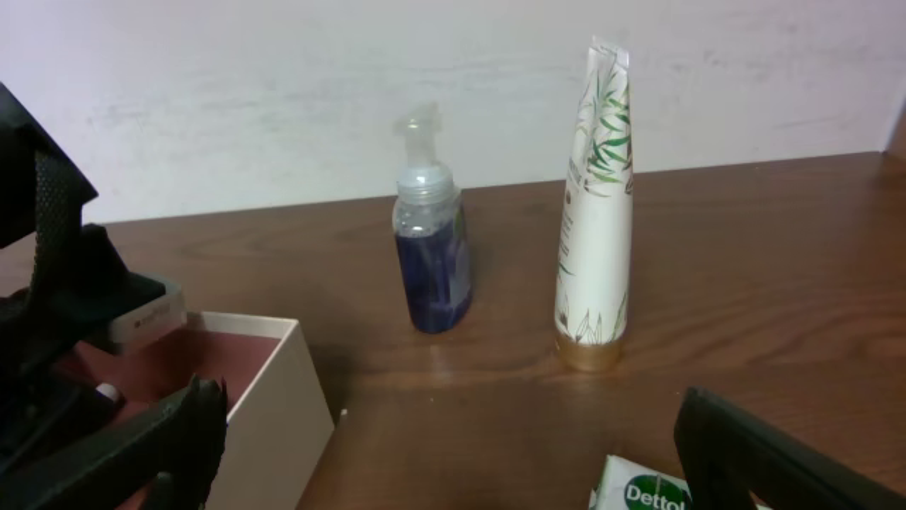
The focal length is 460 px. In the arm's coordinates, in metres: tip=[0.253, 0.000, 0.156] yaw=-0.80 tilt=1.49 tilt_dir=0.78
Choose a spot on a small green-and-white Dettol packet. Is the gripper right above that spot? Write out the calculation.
Small green-and-white Dettol packet: at (637, 488)
Spot straight below the gripper: below the image
Error right in the image ≈ 0.070 m
Error up in the image ≈ 0.069 m
Image right, in the arm's axes = (cos(yaw), sin(yaw)) = (cos(-0.80), sin(-0.80)) = (0.697, -0.717)
Image up, in the arm's axes = (-sin(yaw), cos(yaw)) = (0.717, 0.697)
Move = error right * image right + error up * image up = 0.070 * (0.697, -0.717) + 0.069 * (0.717, 0.697) = (0.098, -0.002) m
New position = tip + move = (0.253, 0.000) + (0.098, -0.002) = (0.351, -0.002) m
Distance to move = sqrt(0.098^2 + (-0.002)^2) = 0.098 m
Lined up (within 0.02 m)? 0.098 >= 0.02, so no
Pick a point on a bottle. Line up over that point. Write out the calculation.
Bottle: at (429, 220)
Spot straight below the gripper: below the image
Error right in the image ≈ -0.025 m
Error up in the image ≈ 0.230 m
Image right, in the arm's axes = (cos(yaw), sin(yaw)) = (cos(-0.80), sin(-0.80)) = (0.697, -0.717)
Image up, in the arm's axes = (-sin(yaw), cos(yaw)) = (0.717, 0.697)
Move = error right * image right + error up * image up = -0.025 * (0.697, -0.717) + 0.230 * (0.717, 0.697) = (0.147, 0.178) m
New position = tip + move = (0.253, 0.000) + (0.147, 0.178) = (0.400, 0.178) m
Distance to move = sqrt(0.147^2 + 0.178^2) = 0.231 m
Already lined up (within 0.02 m)? 0.231 >= 0.02, so no
